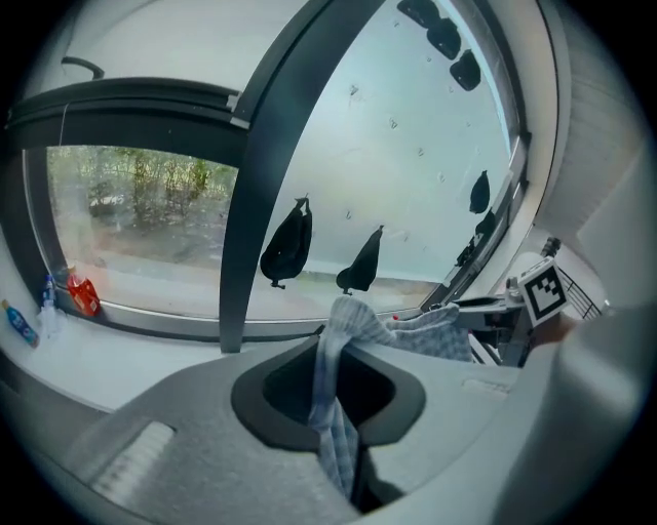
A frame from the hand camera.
**distance camera pixel (241, 331)
(A) 25.0 centimeters (B) 44.3 centimeters**
(B)

**depth from camera for pixel (449, 285)
(A) 13.0 centimeters (B) 27.4 centimeters (C) 57.7 centimeters (D) 121.5 centimeters**
(D)

**Work out how far pixel (244, 264) is from the camera's viewpoint.
(A) 14.4 centimeters (B) 32.2 centimeters (C) 21.5 centimeters**
(B)

**Can you estimate how far pixel (449, 285) is from pixel (309, 160)?
(A) 156.7 centimeters (B) 98.8 centimeters**
(A)

**What's the distance to pixel (331, 146) from the camera position?
(A) 9.8 centimeters (B) 18.1 centimeters (C) 33.2 centimeters**
(C)

**the depth at pixel (368, 154)?
(A) 65.0 centimeters (B) 37.4 centimeters**
(B)

**How far from the camera would you say pixel (309, 160) is?
(A) 22.2 centimeters (B) 51.1 centimeters (C) 33.7 centimeters**
(C)

**How far off is pixel (207, 239) from whoever took this picture?
(A) 55.1 centimeters (B) 92.7 centimeters (C) 19.5 centimeters (D) 32.7 centimeters**
(D)

